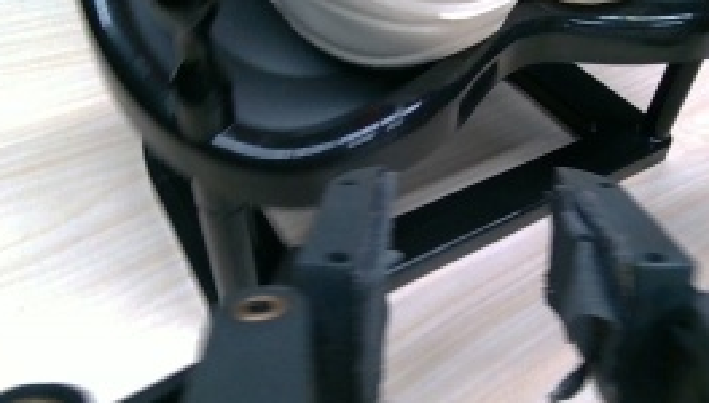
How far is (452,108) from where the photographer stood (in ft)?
0.606

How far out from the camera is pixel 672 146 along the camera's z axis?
13.15 inches

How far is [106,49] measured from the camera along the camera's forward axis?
0.172m

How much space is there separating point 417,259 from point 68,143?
20.1 cm

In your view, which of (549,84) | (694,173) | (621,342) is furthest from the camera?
(549,84)

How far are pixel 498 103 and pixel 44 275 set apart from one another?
25.9cm

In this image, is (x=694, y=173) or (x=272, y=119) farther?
(x=694, y=173)

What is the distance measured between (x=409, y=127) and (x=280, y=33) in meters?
0.052

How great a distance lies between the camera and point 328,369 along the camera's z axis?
3.03 inches

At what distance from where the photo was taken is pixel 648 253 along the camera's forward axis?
2.92 inches

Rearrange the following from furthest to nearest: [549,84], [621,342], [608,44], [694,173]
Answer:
[549,84]
[694,173]
[608,44]
[621,342]

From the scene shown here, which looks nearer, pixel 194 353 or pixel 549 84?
pixel 194 353

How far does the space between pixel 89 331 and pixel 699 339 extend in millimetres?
238

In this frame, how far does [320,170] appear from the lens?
169mm

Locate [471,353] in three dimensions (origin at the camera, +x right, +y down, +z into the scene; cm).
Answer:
(4.9, 6.3, 24.0)

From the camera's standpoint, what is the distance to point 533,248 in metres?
0.279

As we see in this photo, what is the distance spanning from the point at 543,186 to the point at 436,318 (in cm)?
9.5

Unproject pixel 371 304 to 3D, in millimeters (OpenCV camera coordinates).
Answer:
(2, 13, 75)

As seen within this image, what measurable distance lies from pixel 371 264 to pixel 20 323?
0.227m

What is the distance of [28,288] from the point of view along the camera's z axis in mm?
264

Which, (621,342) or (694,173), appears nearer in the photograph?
(621,342)

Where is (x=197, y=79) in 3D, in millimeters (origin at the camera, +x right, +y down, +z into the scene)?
(-40, -32, 155)

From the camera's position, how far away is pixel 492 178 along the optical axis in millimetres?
296
